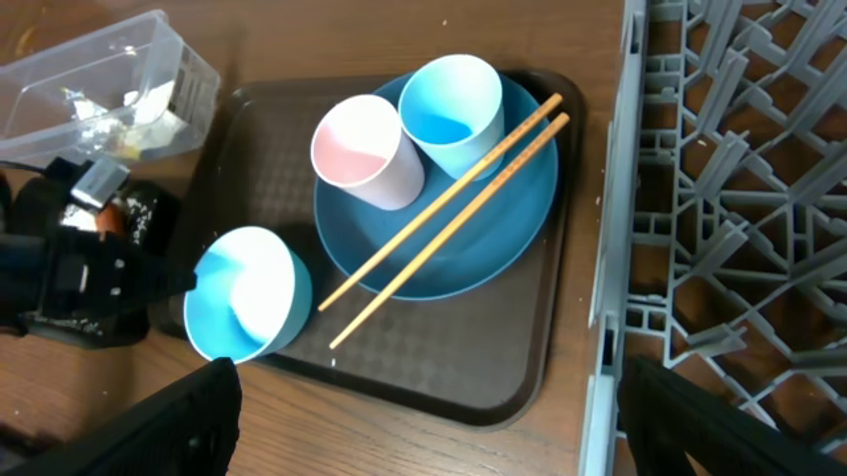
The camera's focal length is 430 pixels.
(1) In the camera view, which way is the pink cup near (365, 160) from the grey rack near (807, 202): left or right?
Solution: left
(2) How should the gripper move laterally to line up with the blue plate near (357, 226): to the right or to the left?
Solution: left
